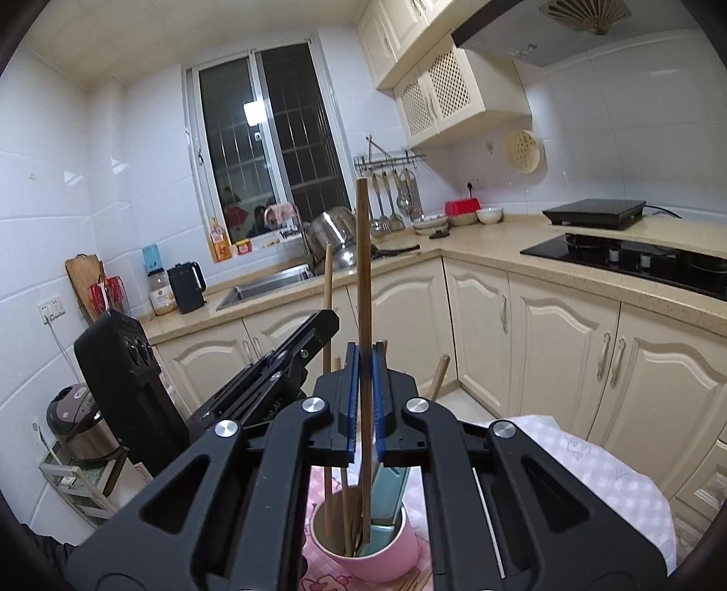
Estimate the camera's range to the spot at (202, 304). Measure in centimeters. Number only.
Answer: 117.2
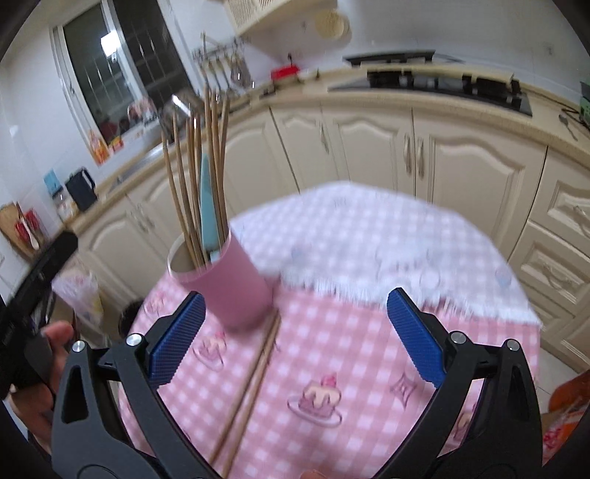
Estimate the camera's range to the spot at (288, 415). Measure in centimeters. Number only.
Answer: 16.1
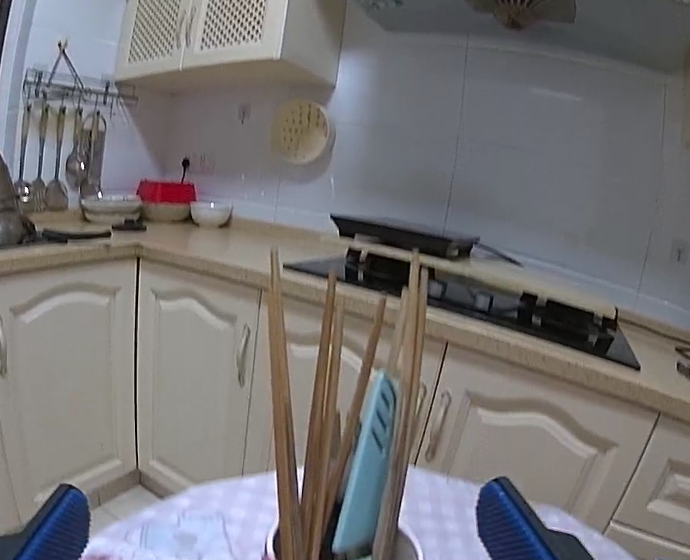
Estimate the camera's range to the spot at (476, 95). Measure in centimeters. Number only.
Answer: 129.2
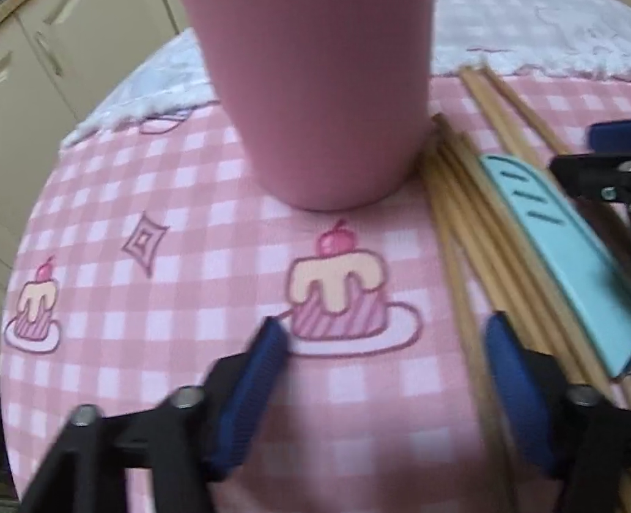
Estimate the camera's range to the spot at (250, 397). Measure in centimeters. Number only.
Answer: 9.2
